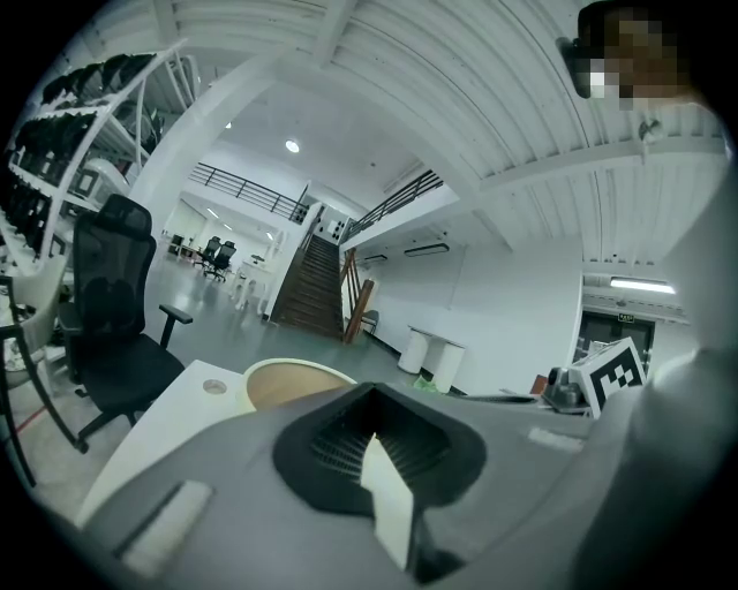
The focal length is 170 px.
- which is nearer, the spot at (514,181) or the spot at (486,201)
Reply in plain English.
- The spot at (514,181) is the nearer one.
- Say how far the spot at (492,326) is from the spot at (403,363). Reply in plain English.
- ~1.47 meters
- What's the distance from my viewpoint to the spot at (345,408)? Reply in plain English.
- Approximately 0.07 meters.
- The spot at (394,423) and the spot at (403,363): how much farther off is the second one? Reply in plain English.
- Close to 2.60 meters.
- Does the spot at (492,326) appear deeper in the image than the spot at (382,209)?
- no
